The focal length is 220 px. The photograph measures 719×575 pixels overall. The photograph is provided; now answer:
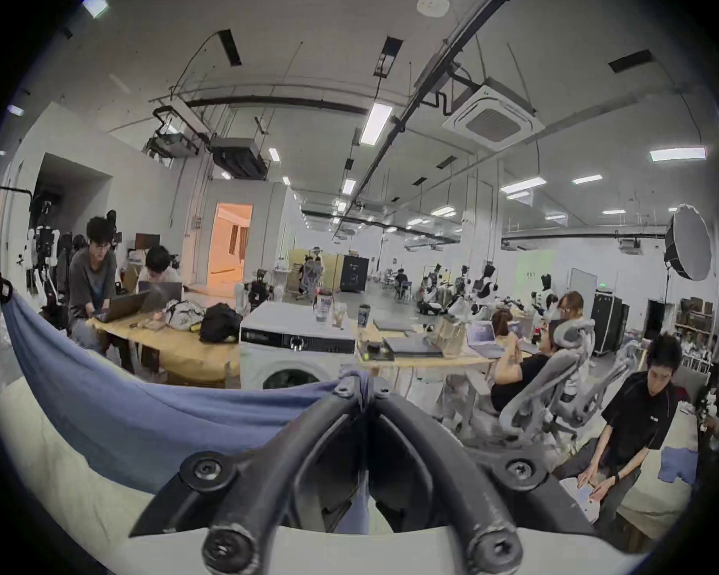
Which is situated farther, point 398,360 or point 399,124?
point 399,124

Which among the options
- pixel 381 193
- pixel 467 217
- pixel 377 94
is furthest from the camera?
pixel 381 193

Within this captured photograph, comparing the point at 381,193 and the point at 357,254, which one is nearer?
the point at 357,254

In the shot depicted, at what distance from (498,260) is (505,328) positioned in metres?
4.955

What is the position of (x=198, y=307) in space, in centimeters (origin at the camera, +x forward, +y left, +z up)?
(104.5, 90.7, -11.5)

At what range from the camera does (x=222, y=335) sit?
3.104 ft

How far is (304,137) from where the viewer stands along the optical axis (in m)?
5.774

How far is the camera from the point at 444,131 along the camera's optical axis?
4583 mm

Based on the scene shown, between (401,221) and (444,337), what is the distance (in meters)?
7.693

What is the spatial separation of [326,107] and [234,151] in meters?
2.383

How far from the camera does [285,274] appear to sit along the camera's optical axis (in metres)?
5.732

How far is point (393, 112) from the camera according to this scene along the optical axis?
3092 mm

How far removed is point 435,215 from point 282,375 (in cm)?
766.7

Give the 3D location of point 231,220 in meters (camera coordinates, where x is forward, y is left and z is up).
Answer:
(5.417, 3.618, 1.873)

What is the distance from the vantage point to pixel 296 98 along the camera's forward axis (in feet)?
8.421

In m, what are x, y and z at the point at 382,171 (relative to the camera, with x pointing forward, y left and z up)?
(7.782, -0.894, 4.450)

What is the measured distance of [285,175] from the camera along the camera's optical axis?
7.453 m

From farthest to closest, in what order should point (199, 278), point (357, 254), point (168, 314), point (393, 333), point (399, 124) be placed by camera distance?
point (357, 254), point (199, 278), point (399, 124), point (393, 333), point (168, 314)

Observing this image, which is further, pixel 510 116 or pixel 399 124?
pixel 399 124

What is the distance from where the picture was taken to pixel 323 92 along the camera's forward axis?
109.24 inches

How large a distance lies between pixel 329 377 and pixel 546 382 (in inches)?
42.01

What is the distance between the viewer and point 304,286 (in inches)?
212.40

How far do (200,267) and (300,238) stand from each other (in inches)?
140.42
